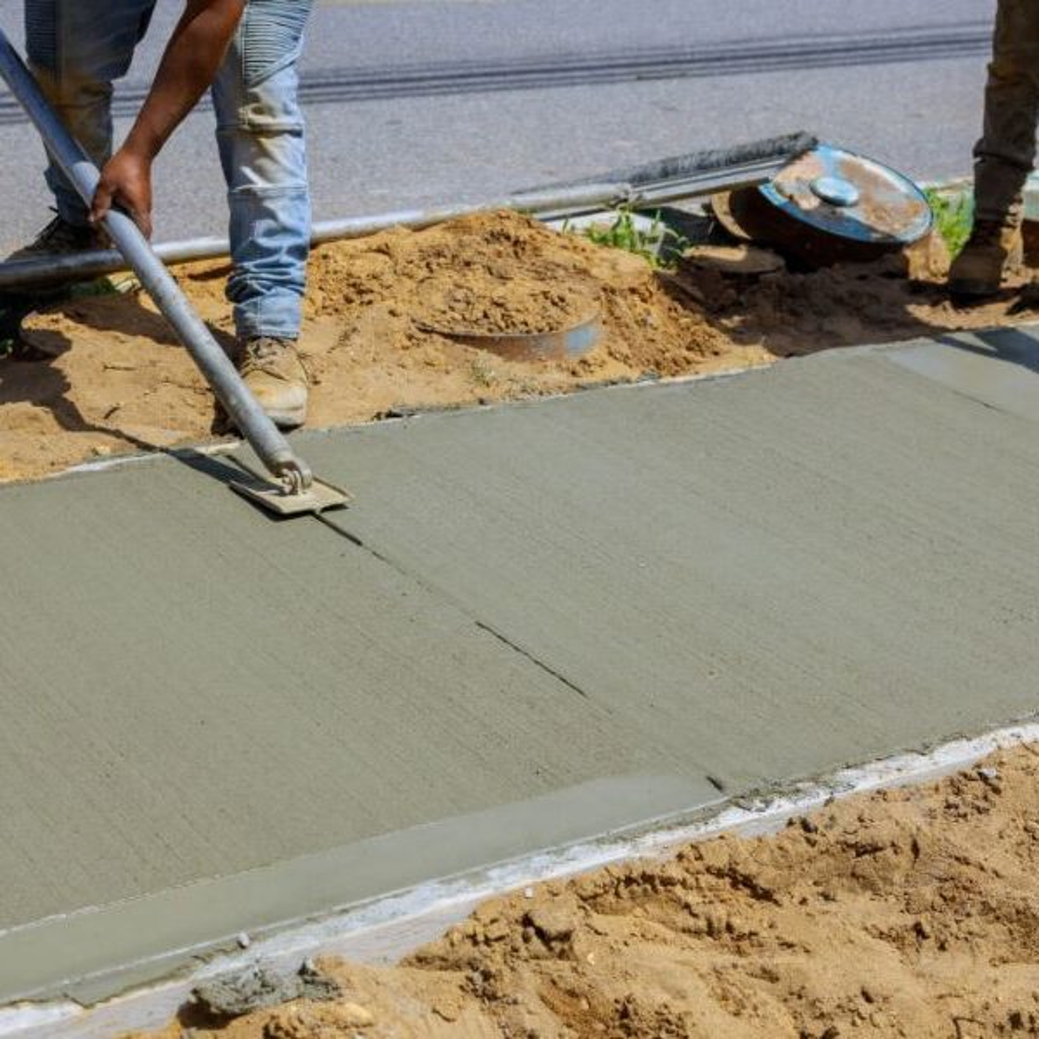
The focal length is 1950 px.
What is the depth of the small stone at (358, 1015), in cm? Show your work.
Edges: (338, 1013), (375, 1020)
Real span ≈ 5.0 cm
Span in pixels = sqrt((375 - 338)^2 + (1020 - 1013)^2) = 38 px
Depth = focal length * real span / span in pixels = 1950 * 5.0 / 38 = 256.6 cm
